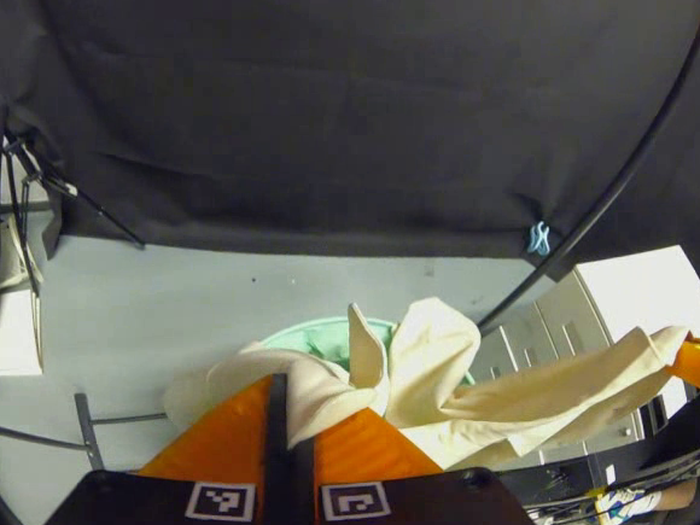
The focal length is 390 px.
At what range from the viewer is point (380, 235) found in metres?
1.169

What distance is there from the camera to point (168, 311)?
0.923 metres

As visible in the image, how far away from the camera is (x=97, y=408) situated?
70.3cm

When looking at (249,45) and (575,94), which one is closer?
(249,45)

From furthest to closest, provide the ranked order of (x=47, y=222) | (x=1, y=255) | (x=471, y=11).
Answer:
(x=47, y=222)
(x=1, y=255)
(x=471, y=11)

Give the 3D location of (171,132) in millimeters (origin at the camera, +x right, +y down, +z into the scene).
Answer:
(-378, -312, 716)

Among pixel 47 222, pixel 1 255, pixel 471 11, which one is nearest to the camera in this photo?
pixel 471 11

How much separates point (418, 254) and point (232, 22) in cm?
97.6

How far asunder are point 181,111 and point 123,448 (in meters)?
0.864

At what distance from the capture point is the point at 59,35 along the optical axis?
0.440 m

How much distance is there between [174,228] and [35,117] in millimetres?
527

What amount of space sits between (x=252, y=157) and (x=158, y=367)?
2.023 feet

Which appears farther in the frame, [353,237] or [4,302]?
[353,237]

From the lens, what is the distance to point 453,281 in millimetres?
1307

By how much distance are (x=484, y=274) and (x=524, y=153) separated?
0.650 metres

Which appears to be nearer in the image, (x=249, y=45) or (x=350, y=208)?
(x=249, y=45)

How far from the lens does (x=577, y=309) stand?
0.665 m

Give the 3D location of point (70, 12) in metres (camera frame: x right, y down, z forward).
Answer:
(-0.481, -0.489, 0.404)

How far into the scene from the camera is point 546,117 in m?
0.751

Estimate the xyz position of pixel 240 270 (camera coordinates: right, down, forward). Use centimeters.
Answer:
(-30.9, 3.2, 107.1)

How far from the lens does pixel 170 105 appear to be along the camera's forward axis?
656mm

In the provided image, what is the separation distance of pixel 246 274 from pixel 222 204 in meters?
0.249

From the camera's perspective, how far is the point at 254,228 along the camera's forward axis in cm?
102.5
